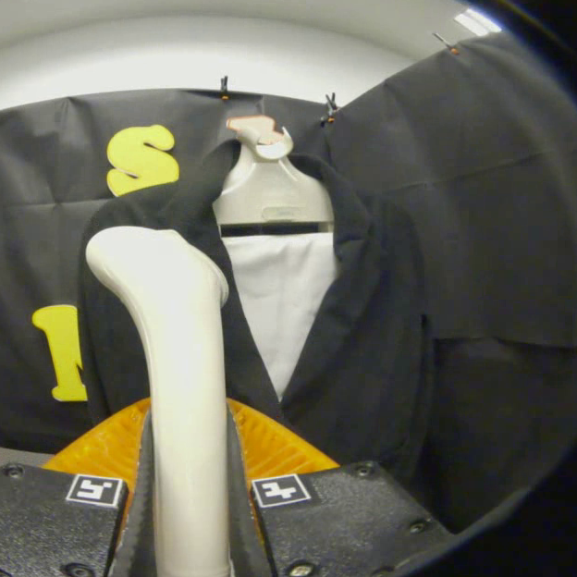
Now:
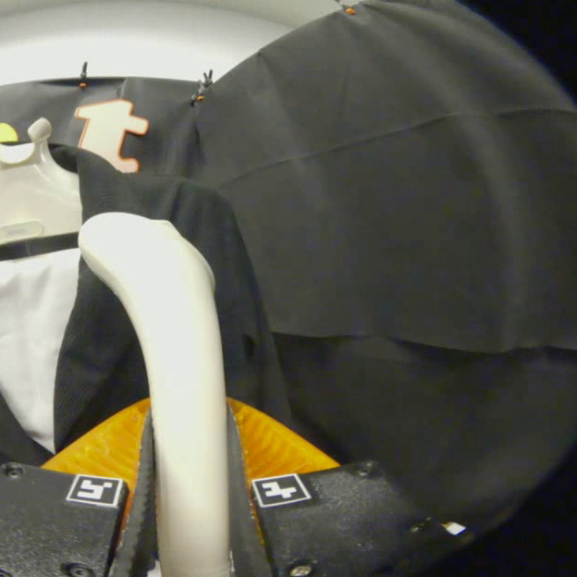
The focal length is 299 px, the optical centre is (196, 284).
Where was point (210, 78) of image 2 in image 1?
[334, 101]
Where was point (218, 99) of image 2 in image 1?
[352, 123]
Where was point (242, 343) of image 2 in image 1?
[423, 320]
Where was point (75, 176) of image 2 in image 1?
[314, 178]
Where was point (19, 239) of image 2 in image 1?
[283, 220]
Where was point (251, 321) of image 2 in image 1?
[428, 304]
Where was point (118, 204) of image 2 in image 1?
[358, 206]
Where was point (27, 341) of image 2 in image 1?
[285, 303]
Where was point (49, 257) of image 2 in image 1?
[308, 236]
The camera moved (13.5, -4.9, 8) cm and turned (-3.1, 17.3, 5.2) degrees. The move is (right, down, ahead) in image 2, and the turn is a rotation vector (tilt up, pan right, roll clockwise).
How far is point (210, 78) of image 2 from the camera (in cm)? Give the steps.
In image 1: (334, 101)
Lens distortion: too large to triangulate
Depth by eye ≈ 76.4 cm
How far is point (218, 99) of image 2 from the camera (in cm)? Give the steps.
In image 1: (352, 123)
Lens distortion: too large to triangulate
Depth by eye ≈ 66.6 cm
